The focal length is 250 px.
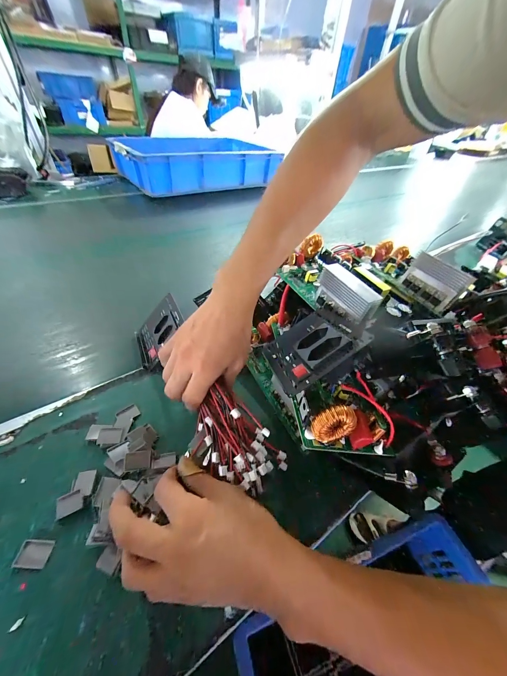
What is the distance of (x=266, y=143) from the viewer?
1.76 m

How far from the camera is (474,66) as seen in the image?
0.19 metres

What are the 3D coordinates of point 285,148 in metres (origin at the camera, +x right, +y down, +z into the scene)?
(0.237, -1.385, 1.845)

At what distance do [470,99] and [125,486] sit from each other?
1.481ft

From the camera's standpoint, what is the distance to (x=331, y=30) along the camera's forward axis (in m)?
1.18

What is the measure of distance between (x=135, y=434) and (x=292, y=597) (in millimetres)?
204

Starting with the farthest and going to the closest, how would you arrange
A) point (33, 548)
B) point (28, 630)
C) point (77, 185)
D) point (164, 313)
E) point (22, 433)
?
point (77, 185), point (164, 313), point (22, 433), point (33, 548), point (28, 630)

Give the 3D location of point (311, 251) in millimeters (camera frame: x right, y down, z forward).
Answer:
(88, -131, 382)

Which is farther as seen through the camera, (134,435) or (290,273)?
(290,273)

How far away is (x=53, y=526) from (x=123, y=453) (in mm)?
77

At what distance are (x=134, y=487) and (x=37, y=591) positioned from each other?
9.4cm

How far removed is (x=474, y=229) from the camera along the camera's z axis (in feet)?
7.02

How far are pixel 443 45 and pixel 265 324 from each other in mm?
308

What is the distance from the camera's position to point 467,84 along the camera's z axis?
0.20m

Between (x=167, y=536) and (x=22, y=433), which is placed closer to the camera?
(x=167, y=536)

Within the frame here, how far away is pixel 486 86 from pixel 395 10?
2.53 meters

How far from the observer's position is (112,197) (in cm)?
92.6

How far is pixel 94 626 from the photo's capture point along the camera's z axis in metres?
0.20

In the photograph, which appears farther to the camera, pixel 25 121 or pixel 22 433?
pixel 25 121

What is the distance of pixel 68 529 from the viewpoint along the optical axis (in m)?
0.23

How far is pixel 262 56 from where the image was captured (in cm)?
141.7

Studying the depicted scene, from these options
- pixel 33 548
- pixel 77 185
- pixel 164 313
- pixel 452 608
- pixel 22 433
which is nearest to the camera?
pixel 452 608

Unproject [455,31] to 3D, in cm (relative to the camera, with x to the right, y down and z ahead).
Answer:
(15.1, -22.8, 18.8)
